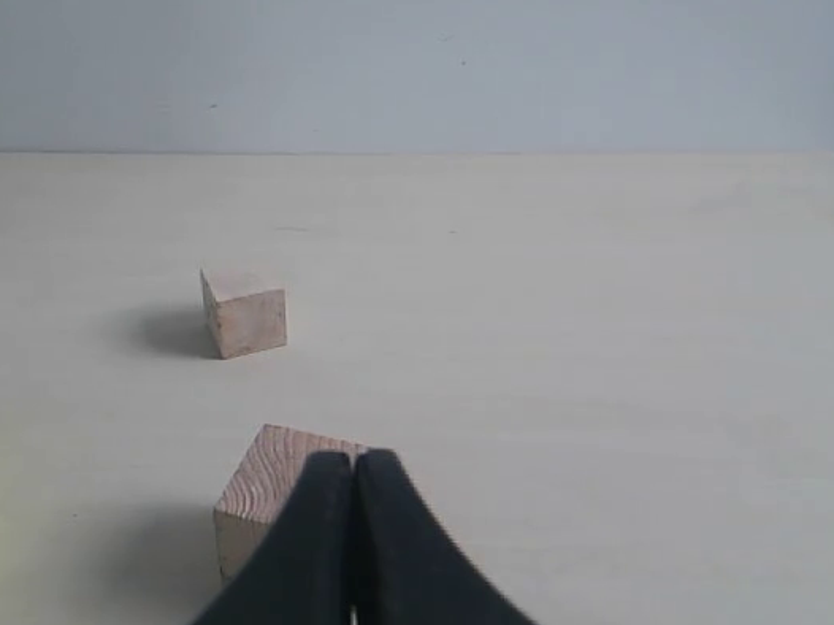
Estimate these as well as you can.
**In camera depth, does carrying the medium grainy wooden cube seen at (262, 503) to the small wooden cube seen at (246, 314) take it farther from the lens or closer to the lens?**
farther

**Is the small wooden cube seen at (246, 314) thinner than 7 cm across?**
yes

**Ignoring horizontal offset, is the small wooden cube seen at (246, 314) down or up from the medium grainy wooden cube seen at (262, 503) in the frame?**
up

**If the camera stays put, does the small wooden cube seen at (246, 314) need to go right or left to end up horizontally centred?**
right

